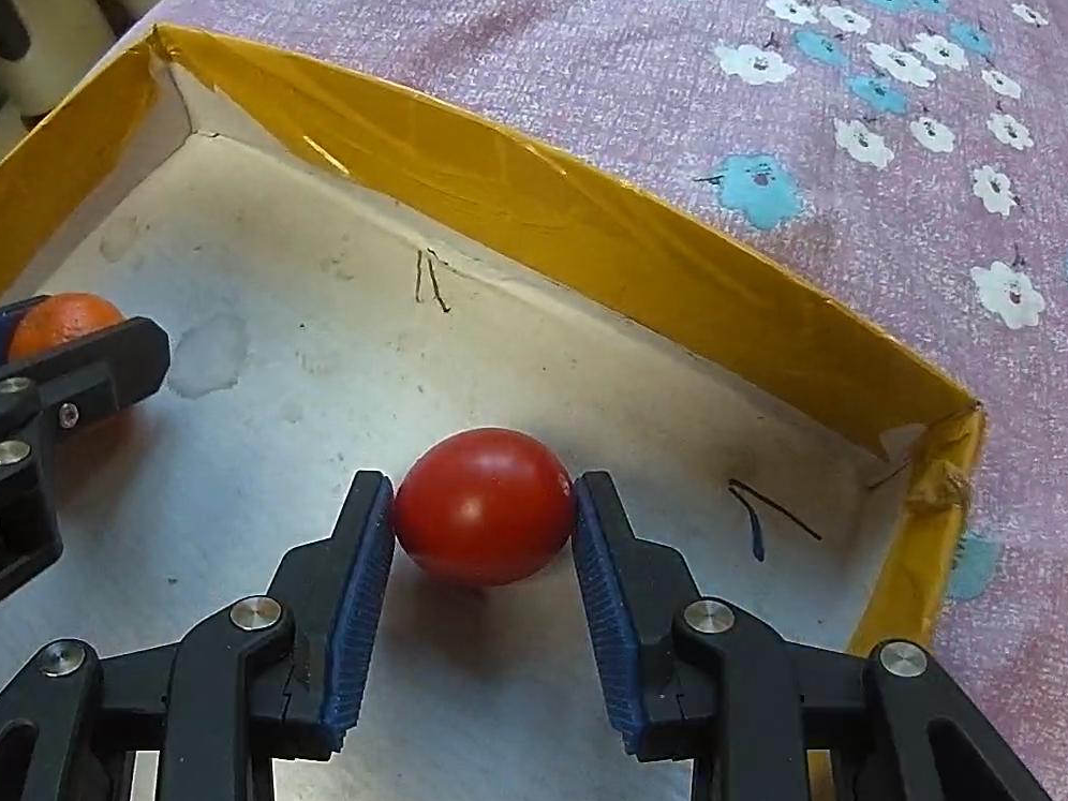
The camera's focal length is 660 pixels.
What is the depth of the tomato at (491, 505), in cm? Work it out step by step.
Physical size ≈ 3.0 cm
Endpoints: (404, 549), (566, 468)
Size in the image = sqrt((566 - 404)^2 + (549 - 468)^2) = 181 px
Distance from the camera = focal length * physical size / size in the image = 660 * 3.0 / 181 = 10.9 cm
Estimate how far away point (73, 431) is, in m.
0.11
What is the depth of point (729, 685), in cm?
6.2
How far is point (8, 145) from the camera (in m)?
1.50
